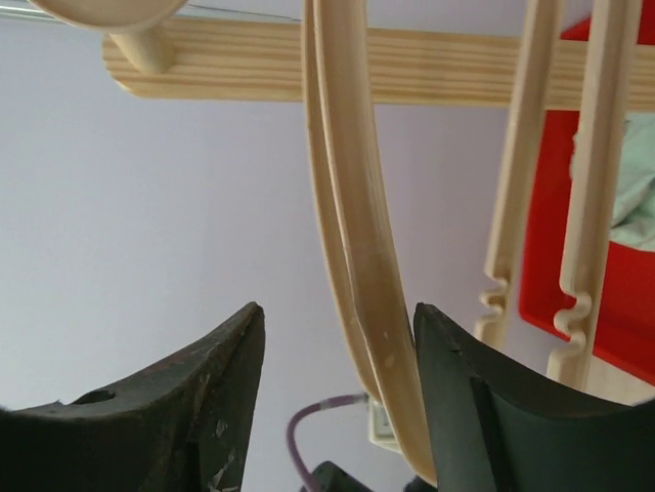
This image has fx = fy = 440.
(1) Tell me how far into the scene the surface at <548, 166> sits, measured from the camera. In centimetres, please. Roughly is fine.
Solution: 68cm.
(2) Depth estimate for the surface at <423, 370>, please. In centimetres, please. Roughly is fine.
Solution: 13cm.
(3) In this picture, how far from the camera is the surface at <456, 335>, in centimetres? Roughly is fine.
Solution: 11cm.
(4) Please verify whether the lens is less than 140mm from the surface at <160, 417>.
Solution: Yes.
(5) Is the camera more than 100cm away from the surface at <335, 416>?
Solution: No.
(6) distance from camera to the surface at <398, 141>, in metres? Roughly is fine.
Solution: 0.68m.
